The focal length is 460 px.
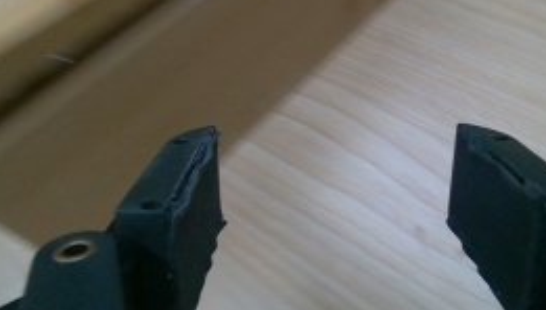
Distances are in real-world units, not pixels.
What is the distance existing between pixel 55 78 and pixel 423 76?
146mm

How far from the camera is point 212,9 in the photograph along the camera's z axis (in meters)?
0.147

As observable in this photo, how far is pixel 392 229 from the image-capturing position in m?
0.163

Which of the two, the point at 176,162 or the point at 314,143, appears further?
the point at 314,143

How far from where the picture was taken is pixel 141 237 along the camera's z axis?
6.8 centimetres

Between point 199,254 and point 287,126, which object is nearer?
point 199,254

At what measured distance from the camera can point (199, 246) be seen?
8.2 cm

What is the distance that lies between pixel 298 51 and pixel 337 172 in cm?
5.5

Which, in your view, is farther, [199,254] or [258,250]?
[258,250]

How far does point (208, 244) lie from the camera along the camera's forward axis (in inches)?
3.51

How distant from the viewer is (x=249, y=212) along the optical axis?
0.586 ft

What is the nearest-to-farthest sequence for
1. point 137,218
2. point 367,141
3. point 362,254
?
point 137,218 < point 362,254 < point 367,141

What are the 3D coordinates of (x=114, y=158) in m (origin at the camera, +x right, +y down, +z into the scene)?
(-0.051, 0.001, 0.151)

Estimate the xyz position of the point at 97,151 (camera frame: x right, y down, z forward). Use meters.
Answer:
(-0.054, -0.001, 0.145)

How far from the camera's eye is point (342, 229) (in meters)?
0.167

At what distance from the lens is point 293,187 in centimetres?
18.1

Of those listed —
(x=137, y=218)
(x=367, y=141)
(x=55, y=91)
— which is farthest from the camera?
(x=367, y=141)

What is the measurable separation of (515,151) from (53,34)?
0.361ft

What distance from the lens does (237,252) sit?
0.171m

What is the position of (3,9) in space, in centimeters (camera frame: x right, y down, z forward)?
(-6.9, -3.7, 11.8)

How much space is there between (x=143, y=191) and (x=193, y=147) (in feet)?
0.057

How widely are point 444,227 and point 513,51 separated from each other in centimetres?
9.3

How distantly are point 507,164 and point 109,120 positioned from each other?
11.2 cm
